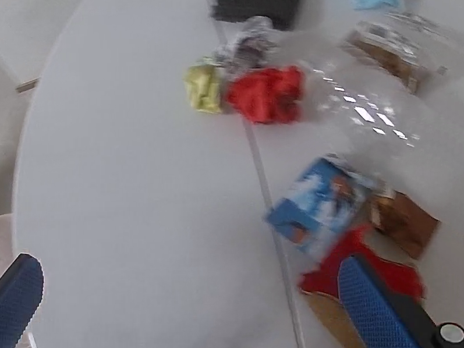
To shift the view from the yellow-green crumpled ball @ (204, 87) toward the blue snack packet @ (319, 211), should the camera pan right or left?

right

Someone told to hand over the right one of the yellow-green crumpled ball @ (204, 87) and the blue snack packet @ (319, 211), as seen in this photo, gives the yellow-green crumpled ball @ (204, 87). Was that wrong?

yes

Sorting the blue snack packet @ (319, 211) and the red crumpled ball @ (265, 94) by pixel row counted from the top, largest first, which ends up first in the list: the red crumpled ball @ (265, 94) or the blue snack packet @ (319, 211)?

the blue snack packet

